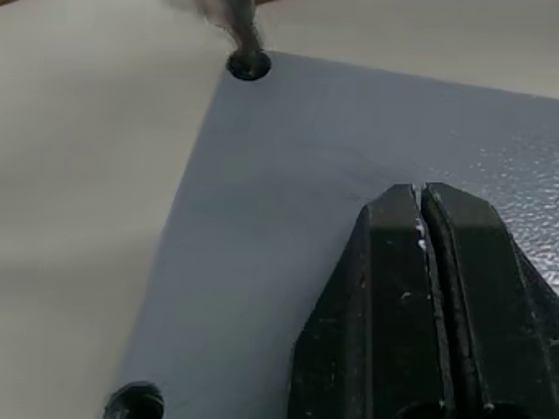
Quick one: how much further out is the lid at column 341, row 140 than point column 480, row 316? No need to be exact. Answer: 4 centimeters.
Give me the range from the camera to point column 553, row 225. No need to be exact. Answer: 10 centimeters.
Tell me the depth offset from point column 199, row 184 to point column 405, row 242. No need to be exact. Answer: -2 centimeters.
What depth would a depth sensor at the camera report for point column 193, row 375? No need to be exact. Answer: 9 centimeters.
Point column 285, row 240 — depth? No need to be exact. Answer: 10 centimeters.
